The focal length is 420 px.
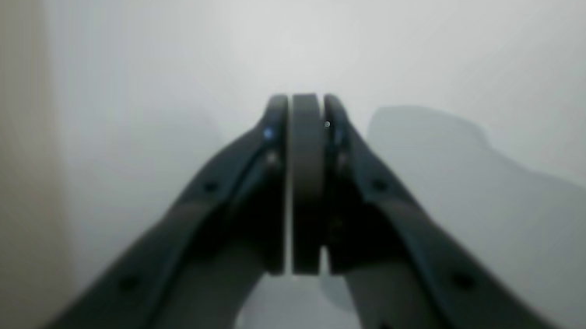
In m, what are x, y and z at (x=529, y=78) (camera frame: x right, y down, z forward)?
(0.071, -0.026, 0.125)

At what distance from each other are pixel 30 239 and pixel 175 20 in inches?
5.66

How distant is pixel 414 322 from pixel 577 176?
92 mm

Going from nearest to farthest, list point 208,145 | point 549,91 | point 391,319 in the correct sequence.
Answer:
point 391,319, point 549,91, point 208,145

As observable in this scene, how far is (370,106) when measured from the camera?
144 mm

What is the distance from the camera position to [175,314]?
64 mm

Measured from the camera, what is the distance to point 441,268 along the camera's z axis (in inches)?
2.54

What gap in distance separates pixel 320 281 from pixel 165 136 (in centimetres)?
8.7

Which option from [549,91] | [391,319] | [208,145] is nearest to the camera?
[391,319]

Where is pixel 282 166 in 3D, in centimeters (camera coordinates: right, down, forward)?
(-0.2, 0.0, 9.9)

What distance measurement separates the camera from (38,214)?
0.219 m

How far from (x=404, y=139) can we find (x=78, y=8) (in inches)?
5.97

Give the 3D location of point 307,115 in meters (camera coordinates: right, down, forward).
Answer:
(0.004, -0.012, 0.105)

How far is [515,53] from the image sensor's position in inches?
4.91

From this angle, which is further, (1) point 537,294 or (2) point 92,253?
(2) point 92,253

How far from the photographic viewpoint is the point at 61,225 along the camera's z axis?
0.214 meters

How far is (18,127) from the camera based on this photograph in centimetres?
21.3

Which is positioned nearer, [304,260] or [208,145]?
[304,260]

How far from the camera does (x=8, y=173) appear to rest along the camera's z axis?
0.222 m

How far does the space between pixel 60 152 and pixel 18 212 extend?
4.9cm

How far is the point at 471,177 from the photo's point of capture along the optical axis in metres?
0.136

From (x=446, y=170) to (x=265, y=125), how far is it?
69 mm

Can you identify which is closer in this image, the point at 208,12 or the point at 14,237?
the point at 208,12
